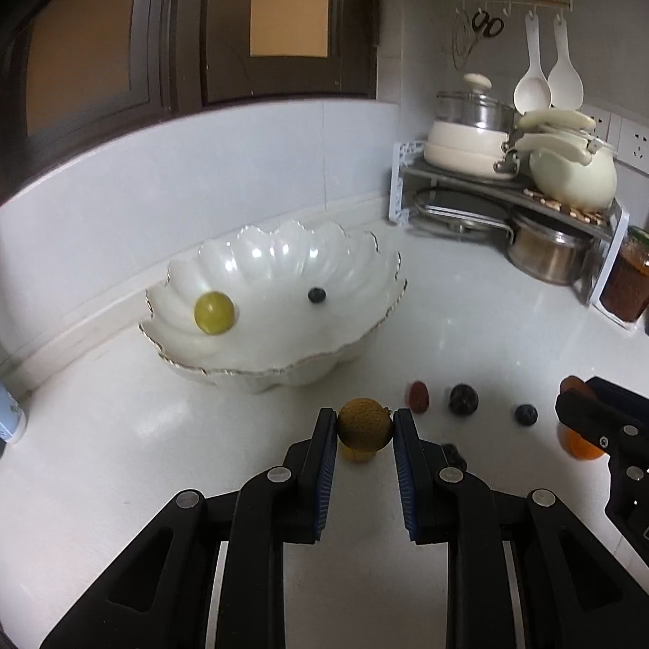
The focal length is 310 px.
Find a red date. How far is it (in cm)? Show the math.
Pixel: (418, 396)
Opposite edges: (417, 381), (417, 414)
Apparent span = 414 - 381 = 33 px
Real span ≈ 3.0 cm
Distance = focal length × real span / apparent span = 310 × 3.0 / 33 = 28.2 cm
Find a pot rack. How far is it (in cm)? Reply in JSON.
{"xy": [508, 190], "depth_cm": 39.8}
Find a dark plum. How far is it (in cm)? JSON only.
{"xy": [463, 398], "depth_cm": 24.8}
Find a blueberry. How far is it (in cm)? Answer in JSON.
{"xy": [317, 295], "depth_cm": 35.6}
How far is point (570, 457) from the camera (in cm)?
21.7
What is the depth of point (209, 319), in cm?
29.9
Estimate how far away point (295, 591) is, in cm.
14.7
